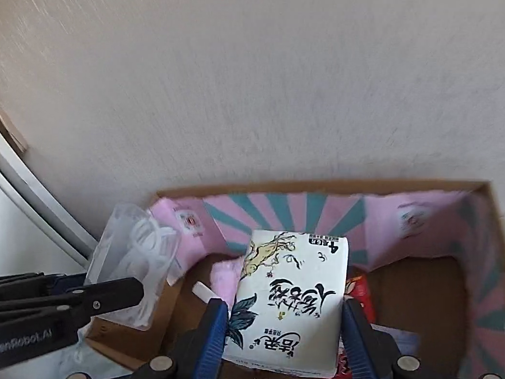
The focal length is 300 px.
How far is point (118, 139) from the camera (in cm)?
26.1
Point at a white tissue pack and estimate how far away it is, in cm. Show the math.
Position in the image: (286, 311)
Opposite edges: (278, 372), (293, 232)
Span in pixels = √((293 − 278)² + (372 − 232)²) = 141 px
Real span ≈ 5.7 cm
Depth = focal length × real span ÷ span in pixels = 300 × 5.7 ÷ 141 = 12.1 cm
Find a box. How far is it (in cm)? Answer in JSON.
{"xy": [420, 295], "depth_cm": 23.8}
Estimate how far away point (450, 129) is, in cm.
17.9
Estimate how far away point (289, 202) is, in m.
0.247
